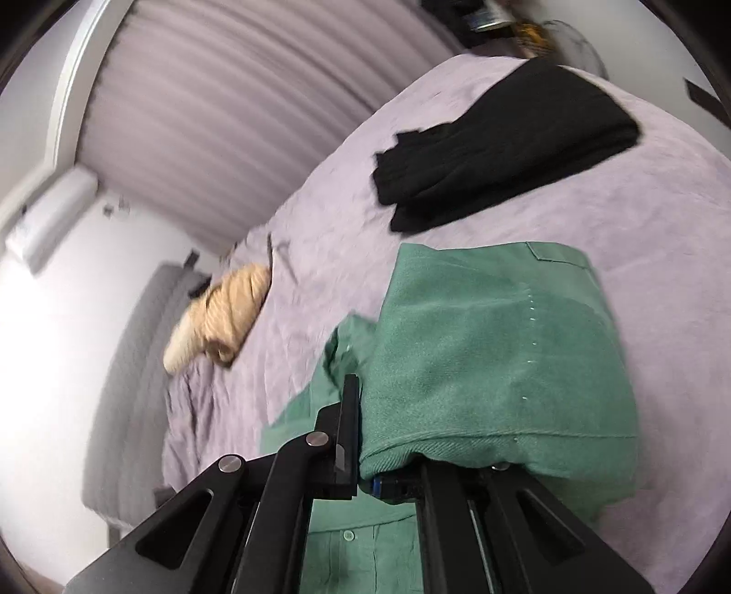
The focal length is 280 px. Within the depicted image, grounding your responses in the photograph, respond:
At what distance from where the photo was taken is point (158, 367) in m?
1.239

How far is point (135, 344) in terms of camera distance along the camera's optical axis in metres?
1.228

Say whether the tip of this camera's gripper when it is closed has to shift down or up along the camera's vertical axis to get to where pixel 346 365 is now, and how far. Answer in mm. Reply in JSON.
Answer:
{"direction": "down", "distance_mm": 43}

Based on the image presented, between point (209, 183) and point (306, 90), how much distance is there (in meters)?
0.916

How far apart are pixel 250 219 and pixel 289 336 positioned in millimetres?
1587

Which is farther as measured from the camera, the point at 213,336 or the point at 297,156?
the point at 297,156

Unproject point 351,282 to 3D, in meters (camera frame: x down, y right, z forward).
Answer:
(-0.055, -0.012, 0.523)

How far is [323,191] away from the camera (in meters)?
0.950

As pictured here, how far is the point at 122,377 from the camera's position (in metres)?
1.092

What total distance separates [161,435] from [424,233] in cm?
146.9

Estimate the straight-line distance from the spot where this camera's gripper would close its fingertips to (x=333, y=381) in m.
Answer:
0.303

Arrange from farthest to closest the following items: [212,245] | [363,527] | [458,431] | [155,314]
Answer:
[212,245], [155,314], [363,527], [458,431]

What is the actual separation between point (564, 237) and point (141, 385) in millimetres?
1710

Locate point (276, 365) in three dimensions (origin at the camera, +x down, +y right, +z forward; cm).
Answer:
(12.2, -18.7, 61.7)

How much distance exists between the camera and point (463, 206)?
36.3 centimetres

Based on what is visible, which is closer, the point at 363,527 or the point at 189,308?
the point at 363,527

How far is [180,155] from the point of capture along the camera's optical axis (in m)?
1.371

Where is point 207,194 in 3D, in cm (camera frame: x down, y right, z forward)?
(-82.6, -106.4, 166.5)

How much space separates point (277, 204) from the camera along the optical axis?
1751 millimetres

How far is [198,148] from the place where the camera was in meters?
1.364

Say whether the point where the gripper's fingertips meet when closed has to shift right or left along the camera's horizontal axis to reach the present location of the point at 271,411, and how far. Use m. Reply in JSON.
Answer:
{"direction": "left", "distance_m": 0.180}

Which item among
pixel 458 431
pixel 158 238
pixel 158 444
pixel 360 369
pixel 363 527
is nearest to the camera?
pixel 458 431

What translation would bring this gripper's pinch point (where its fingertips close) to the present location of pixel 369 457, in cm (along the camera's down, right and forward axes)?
(0.5, 0.2, -5.6)

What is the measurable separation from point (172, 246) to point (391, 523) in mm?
2284

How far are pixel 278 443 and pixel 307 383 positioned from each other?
0.130 m

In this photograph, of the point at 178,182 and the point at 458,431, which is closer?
the point at 458,431

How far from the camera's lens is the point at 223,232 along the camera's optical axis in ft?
6.447
